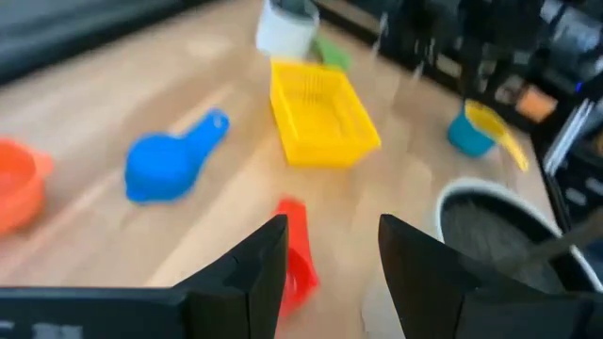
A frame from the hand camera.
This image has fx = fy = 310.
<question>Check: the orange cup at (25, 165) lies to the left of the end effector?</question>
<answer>yes</answer>
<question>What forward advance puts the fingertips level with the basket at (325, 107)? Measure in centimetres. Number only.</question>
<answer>37.9</answer>
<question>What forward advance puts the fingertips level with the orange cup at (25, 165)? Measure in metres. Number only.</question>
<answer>0.119</answer>
